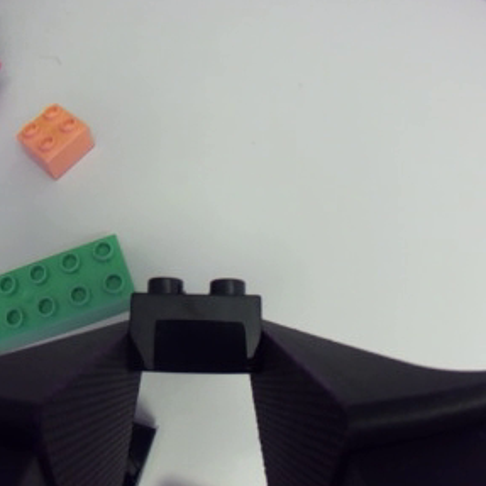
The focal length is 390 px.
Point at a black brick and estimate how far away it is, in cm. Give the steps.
Position in the image: (204, 317)
Endpoints: (129, 324), (261, 328)
Size in pixels = sqrt((261 - 129)^2 + (328 - 324)^2) = 132 px
Real size: about 3.4 cm
Depth = focal length * real size / size in pixels = 390 * 3.4 / 132 = 10.0 cm
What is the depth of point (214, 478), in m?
0.144
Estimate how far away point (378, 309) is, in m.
0.179
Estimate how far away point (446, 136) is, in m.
0.233
